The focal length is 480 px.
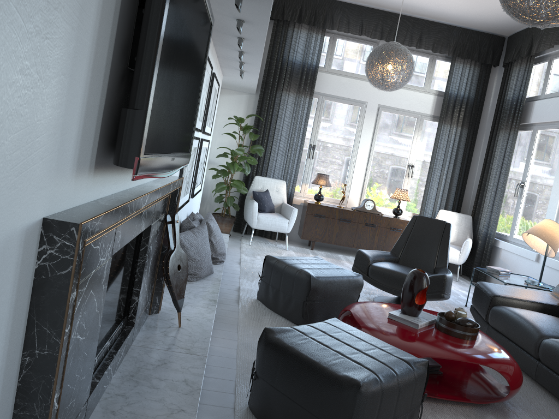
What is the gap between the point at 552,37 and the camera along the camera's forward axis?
549cm

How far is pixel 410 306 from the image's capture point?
9.44ft

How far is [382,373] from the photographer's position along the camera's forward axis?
1905 millimetres

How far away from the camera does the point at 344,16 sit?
6385mm

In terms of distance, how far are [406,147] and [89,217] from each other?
6143mm

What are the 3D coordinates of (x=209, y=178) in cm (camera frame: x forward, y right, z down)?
(661, -96, -16)

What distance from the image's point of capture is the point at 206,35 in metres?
2.19

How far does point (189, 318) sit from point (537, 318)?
2358 millimetres

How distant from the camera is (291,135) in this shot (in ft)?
21.2

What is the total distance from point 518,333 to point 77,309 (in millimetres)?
2991

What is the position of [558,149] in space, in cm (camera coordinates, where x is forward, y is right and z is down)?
(535, 309, -45)

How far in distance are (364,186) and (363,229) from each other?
2.40ft

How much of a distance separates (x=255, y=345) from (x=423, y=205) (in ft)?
14.6

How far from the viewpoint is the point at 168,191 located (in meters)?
2.20

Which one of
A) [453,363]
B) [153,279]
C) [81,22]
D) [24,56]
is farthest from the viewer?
[453,363]

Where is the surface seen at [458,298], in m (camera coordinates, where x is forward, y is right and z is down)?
(5.10, 1.89, 1.15)

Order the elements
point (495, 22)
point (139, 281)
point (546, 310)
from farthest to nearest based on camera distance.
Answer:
1. point (495, 22)
2. point (546, 310)
3. point (139, 281)

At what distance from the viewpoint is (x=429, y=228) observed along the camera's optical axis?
15.1 feet

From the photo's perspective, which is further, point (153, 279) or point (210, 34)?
point (153, 279)

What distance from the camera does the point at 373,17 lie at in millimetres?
6414

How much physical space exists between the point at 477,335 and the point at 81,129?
8.22ft

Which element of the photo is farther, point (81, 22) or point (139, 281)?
point (139, 281)

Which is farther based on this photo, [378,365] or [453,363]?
[453,363]
